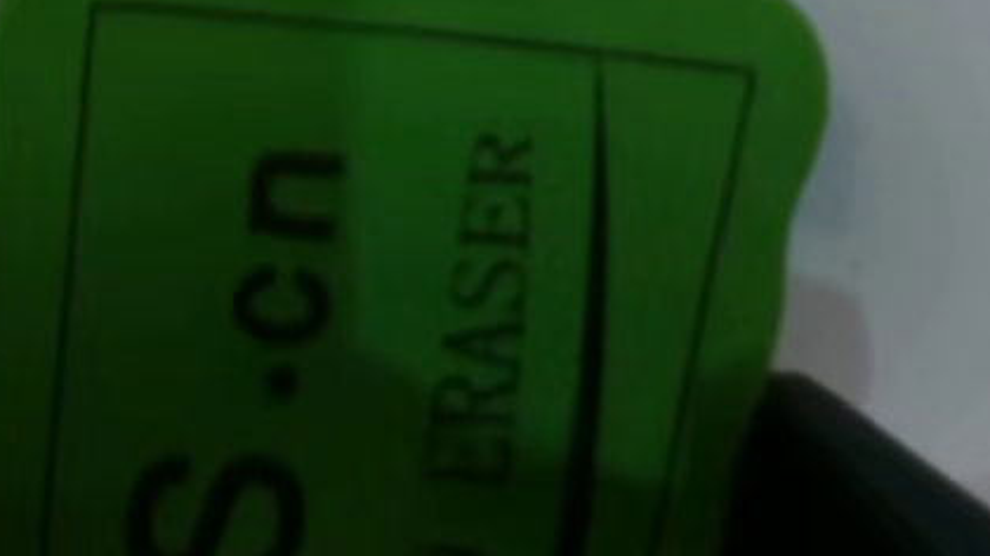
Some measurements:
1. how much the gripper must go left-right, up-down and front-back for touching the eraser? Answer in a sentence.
Your fingertips get to the eraser if you move the hand 0.2 in to the right, 1.0 in up and 0.6 in back.
